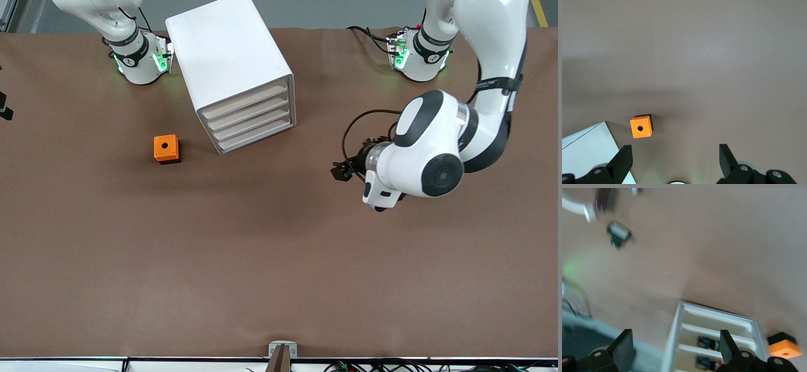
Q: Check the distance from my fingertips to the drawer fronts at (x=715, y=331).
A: Looks like 34.2 cm.
